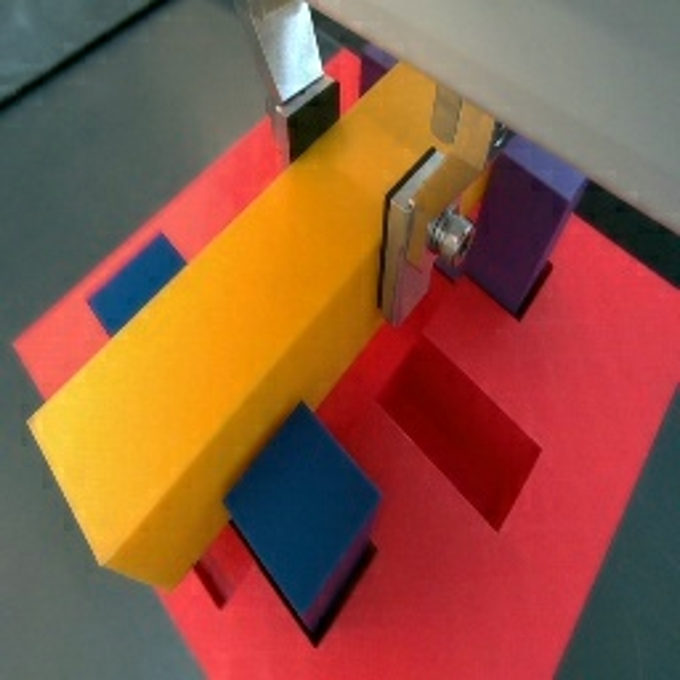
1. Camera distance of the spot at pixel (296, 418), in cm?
Somewhere near 11 centimetres.
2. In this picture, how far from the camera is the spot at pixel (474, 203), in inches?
The depth is 7 inches.
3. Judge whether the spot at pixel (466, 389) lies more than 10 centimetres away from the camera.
yes
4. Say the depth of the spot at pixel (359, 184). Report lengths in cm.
Roughly 12 centimetres from the viewpoint.
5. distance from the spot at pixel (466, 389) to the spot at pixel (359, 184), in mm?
My estimate is 96 millimetres.
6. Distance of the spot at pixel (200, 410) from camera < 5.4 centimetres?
no
